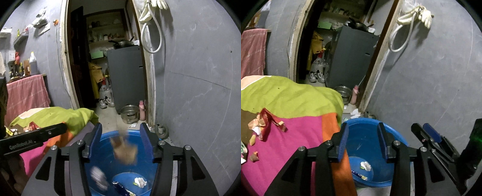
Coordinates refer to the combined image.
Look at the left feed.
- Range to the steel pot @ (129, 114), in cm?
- about 98.4 centimeters
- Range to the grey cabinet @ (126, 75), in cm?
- about 107.0 centimeters
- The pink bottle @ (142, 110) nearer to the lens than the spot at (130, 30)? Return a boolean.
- true
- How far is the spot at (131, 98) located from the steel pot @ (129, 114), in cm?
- about 25.5 centimeters
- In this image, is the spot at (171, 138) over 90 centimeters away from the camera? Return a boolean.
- false
